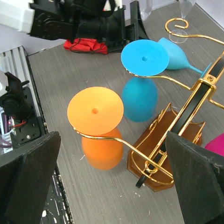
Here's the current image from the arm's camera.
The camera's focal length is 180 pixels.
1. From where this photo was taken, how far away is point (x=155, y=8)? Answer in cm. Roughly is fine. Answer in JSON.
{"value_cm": 76}
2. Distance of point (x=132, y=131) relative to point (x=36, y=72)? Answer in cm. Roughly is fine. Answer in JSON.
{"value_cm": 42}
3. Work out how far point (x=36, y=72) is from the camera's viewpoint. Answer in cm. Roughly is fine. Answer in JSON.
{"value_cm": 67}
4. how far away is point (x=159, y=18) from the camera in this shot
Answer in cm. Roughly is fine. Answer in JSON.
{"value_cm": 73}
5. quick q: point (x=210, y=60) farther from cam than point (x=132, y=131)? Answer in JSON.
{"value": true}
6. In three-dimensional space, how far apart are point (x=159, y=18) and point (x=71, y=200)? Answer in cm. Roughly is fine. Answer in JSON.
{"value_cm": 71}
